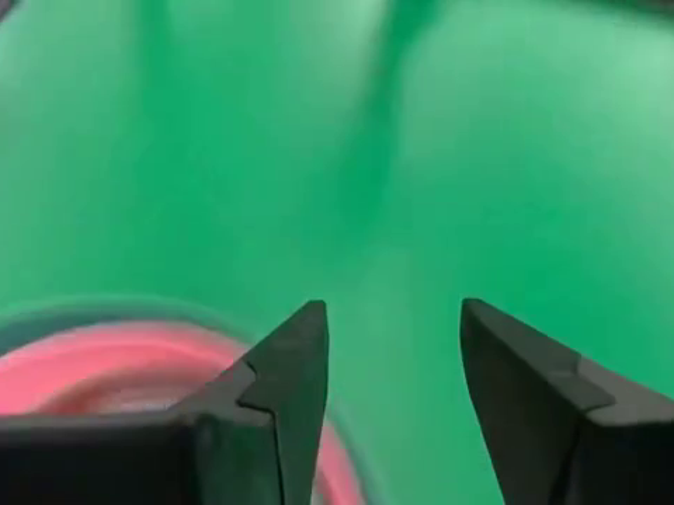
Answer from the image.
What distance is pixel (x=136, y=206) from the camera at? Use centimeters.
From the viewpoint of this photo, pixel (x=136, y=206) is 29.0 centimeters away.
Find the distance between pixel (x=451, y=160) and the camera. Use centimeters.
Along the camera's viewing axis, pixel (x=451, y=160) is 36.6 centimeters out.
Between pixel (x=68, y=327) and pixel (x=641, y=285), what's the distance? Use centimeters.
As the crow flies, pixel (x=68, y=327) to pixel (x=641, y=285) is 38.6 centimeters.
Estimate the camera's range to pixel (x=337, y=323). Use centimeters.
The range from the camera to pixel (x=337, y=323) is 27.6 centimeters.
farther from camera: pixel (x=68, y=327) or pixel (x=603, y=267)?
Of the pair pixel (x=68, y=327) and pixel (x=603, y=267), the one farther out is pixel (x=603, y=267).
